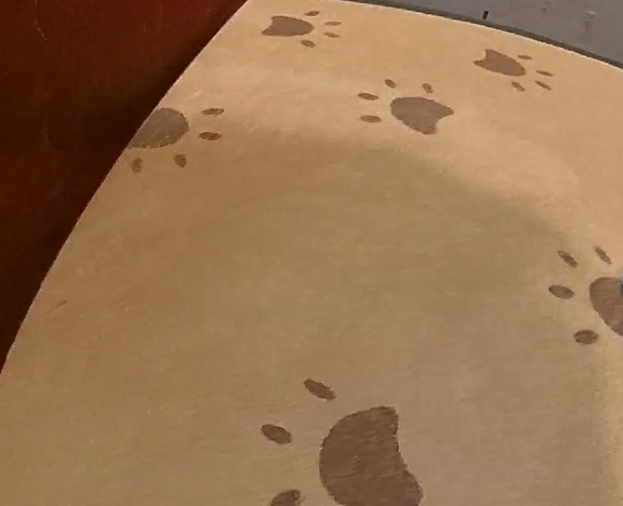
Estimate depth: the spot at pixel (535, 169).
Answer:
Around 32.7cm.
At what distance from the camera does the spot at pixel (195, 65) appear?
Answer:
Around 38.9cm.
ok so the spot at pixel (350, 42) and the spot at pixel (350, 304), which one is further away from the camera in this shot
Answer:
The spot at pixel (350, 42).
